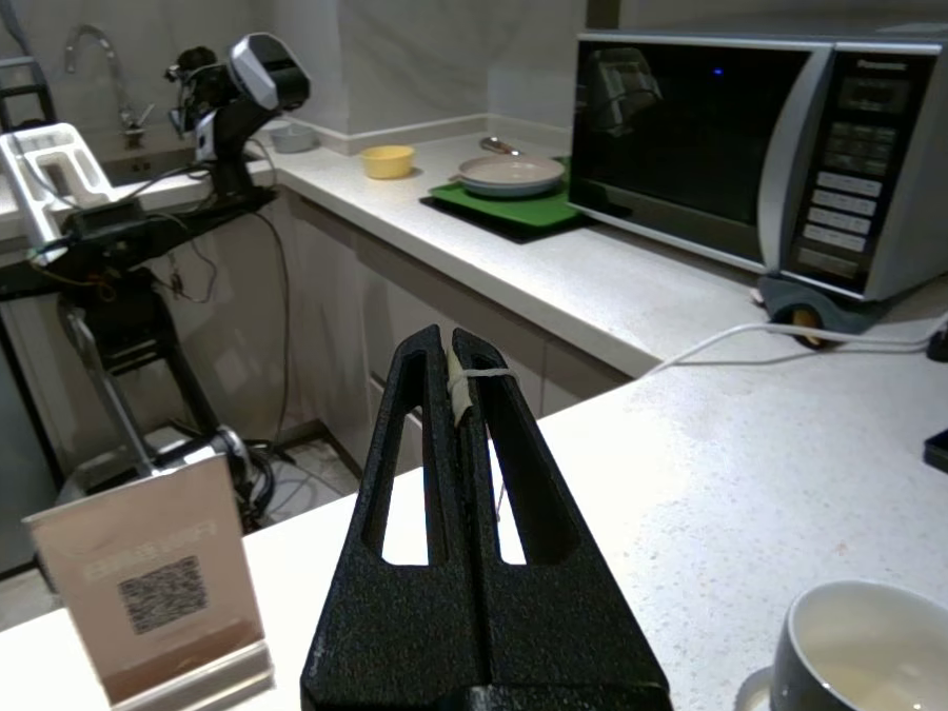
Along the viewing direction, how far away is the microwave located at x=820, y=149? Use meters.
The microwave located at x=820, y=149 appears at a camera distance of 0.728 meters.
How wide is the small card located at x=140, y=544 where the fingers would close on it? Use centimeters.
The small card located at x=140, y=544 measures 9.8 centimeters across.
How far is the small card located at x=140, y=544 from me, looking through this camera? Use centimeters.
From the lens, the small card located at x=140, y=544 is about 36.8 centimeters away.
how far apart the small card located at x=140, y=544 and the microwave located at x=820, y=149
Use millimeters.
The segment joining the small card located at x=140, y=544 and the microwave located at x=820, y=149 has a length of 776 millimeters.
